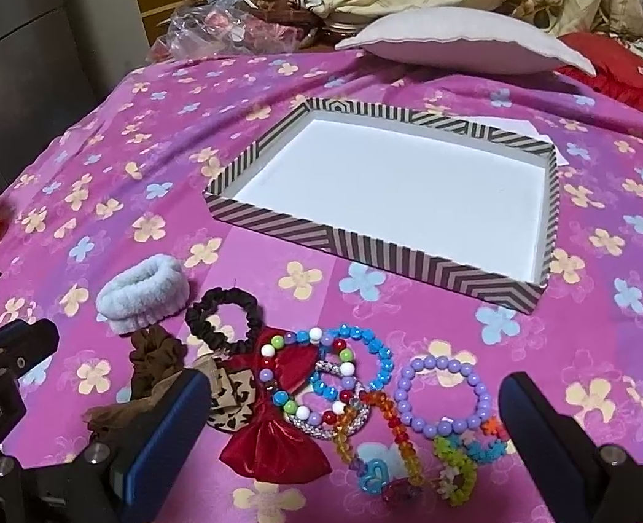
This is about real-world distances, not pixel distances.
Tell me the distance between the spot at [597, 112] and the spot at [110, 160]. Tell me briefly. Around 80.4 centimetres, point to point.
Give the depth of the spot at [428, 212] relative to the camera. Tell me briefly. 35.9 centimetres.
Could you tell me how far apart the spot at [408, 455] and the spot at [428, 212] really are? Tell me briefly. roughly 23.2 centimetres
